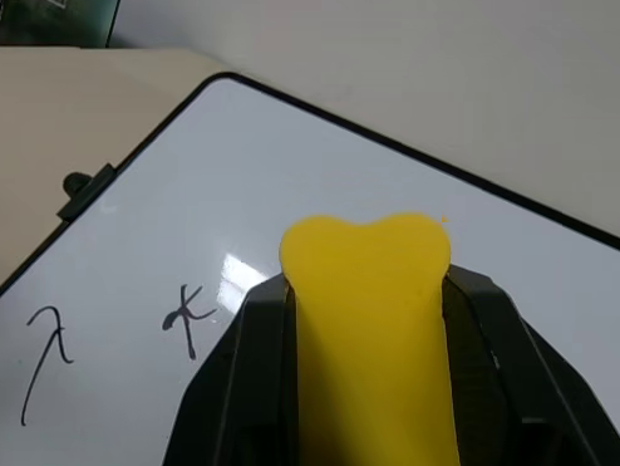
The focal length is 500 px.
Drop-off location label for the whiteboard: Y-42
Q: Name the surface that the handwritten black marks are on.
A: The whiteboard
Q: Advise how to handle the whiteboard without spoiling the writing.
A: Hold it by its edges
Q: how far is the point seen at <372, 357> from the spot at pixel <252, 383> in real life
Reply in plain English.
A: The point seen at <372, 357> lies at a distance from the spot at pixel <252, 383> of about 3.1 centimetres.
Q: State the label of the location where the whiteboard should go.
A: Y-42
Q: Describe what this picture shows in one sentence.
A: A yellow piece with a rounded, two-lobed top sits between dark gripper parts above a black-edged whiteboard with handwritten black marks on it.
